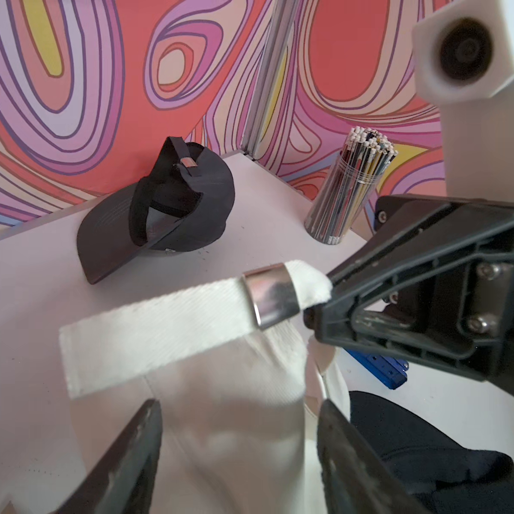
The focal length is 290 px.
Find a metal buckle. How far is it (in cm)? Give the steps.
Position in the image: (270, 294)
Endpoints: (251, 302), (294, 288)
Span in pixels = √((294 − 251)² + (302 − 288)²) = 45 px
True span ≈ 1.6 cm
Depth = focal length × true span / span in pixels = 290 × 1.6 / 45 = 10.3 cm
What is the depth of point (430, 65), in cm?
11.4
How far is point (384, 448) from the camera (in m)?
0.286
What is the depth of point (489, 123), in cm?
11.8
